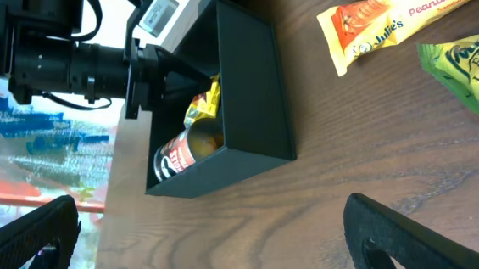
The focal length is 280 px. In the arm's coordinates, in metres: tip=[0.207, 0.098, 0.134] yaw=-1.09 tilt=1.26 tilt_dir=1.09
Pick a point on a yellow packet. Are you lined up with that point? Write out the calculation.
Yellow packet: at (368, 25)
Spot straight below the gripper: (425, 232)
Offset right in the image ≈ 0.015 m (measured parallel to the ground, though from here the point appears left of the landing spot)
Offset up in the image ≈ 0.137 m
Image right, in the arm's axes = (cos(yaw), sin(yaw)) = (cos(-1.09), sin(-1.09)) = (0.462, -0.887)
Image up, in the arm's axes = (-sin(yaw), cos(yaw)) = (0.887, 0.462)
Move = offset right × image right + offset up × image up = 0.015 × (0.462, -0.887) + 0.137 × (0.887, 0.462) = (0.128, 0.050) m
Goal = tip + move = (0.207, 0.098) + (0.128, 0.050) = (0.335, 0.148) m
Length of the move = √(0.128² + 0.050²) = 0.137 m
Lined up (within 0.02 m)? 0.137 ≥ 0.02, so no
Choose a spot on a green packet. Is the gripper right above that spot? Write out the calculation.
Green packet: at (449, 59)
Spot straight below the gripper: (425, 232)
Offset right in the image ≈ 0.051 m
Offset up in the image ≈ 0.080 m
Image right, in the arm's axes = (cos(yaw), sin(yaw)) = (cos(-1.09), sin(-1.09)) = (0.462, -0.887)
Image up, in the arm's axes = (-sin(yaw), cos(yaw)) = (0.887, 0.462)
Move = offset right × image right + offset up × image up = 0.051 × (0.462, -0.887) + 0.080 × (0.887, 0.462) = (0.095, -0.008) m
Goal = tip + move = (0.207, 0.098) + (0.095, -0.008) = (0.302, 0.090) m
Length of the move = √(0.095² + (-0.008)²) = 0.095 m
Lined up (within 0.02 m)? 0.095 ≥ 0.02, so no
